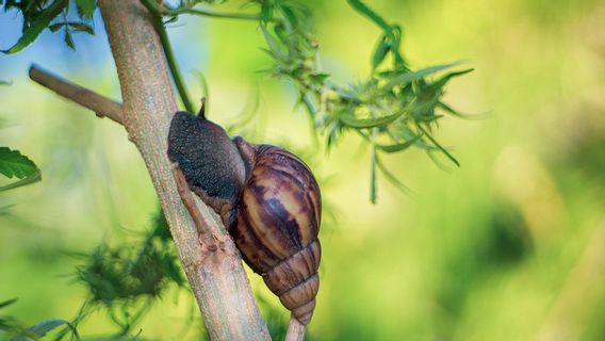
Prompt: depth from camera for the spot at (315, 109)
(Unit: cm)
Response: Around 47.0 cm.

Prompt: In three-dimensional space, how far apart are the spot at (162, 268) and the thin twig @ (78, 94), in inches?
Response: My estimate is 5.9 in.

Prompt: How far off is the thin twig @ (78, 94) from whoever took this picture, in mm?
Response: Around 433 mm.

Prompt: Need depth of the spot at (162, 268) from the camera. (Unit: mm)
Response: Somewhere near 558 mm.

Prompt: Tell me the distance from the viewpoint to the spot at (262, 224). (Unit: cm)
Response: It's 46.5 cm away.

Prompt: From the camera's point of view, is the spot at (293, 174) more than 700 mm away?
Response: No.

